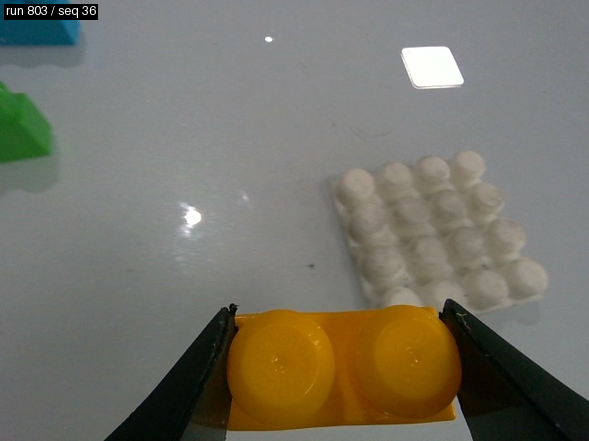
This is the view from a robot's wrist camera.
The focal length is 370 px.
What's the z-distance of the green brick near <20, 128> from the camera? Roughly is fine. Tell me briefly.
Looks like 260 millimeters.
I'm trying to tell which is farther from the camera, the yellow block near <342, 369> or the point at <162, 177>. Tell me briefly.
The point at <162, 177>, by depth.
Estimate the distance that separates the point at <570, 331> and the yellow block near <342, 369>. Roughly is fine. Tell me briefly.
It's about 258 millimeters.
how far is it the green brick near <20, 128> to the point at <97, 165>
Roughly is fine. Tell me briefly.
About 57 millimeters, straight-line.
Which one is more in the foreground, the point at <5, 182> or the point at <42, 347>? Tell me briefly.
The nearer one is the point at <42, 347>.
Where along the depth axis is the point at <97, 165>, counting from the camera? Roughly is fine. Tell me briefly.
Maybe 303 millimeters.
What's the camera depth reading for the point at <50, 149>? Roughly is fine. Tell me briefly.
Looks like 291 millimeters.
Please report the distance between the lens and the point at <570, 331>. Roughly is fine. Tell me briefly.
Maybe 263 millimeters.
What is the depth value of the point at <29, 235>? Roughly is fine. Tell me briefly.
Its depth is about 270 millimeters.
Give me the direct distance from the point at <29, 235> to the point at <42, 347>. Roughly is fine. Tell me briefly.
About 87 millimeters, straight-line.
